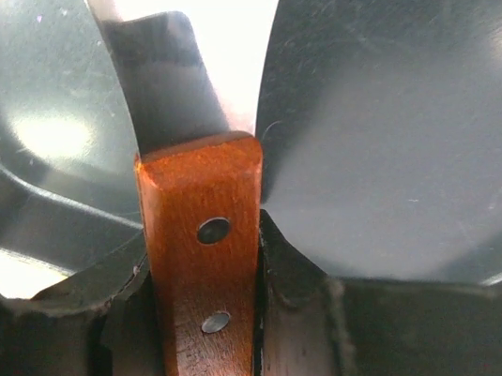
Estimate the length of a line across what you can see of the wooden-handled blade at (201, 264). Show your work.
True span ≈ 2.3 cm
Edges: (150, 264), (256, 264)
Apparent span = 256 - 150 = 106 px
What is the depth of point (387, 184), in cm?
13.6
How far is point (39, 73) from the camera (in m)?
0.120
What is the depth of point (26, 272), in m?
0.219
